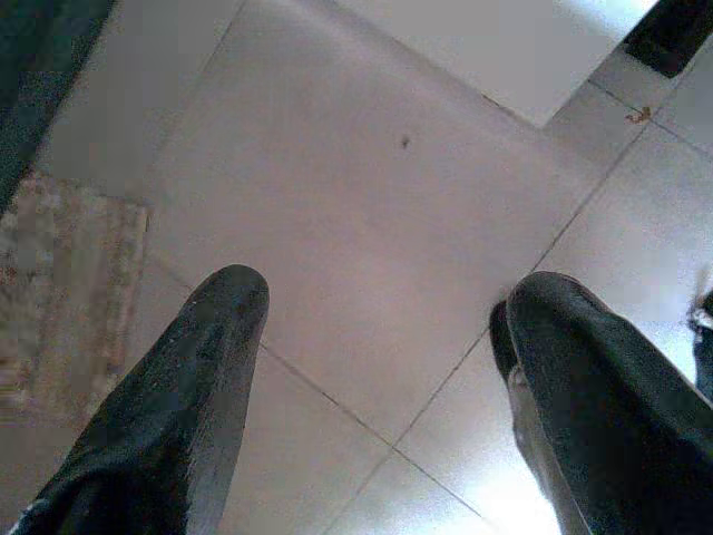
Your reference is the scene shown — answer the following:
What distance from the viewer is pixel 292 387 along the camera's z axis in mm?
697

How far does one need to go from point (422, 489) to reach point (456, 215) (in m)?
0.41

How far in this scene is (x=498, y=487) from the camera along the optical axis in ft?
2.13

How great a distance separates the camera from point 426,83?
641 mm

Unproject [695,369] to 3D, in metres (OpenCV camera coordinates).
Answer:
(0.434, 0.133, 0.583)

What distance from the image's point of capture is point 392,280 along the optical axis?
0.66m

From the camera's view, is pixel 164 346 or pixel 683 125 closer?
pixel 164 346

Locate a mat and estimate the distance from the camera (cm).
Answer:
(61,290), 77.5 cm

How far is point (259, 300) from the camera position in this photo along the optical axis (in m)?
0.10

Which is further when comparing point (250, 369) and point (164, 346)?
point (250, 369)

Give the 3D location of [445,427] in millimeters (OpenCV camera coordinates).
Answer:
(123, 233, 657)

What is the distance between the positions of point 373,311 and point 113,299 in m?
0.45

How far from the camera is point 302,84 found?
0.68 metres

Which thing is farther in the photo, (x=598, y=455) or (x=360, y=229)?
(x=360, y=229)

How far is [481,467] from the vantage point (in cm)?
65.1

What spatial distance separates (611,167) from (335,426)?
53.2 cm

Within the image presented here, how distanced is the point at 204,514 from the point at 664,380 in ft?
0.23

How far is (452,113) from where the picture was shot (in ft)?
2.08
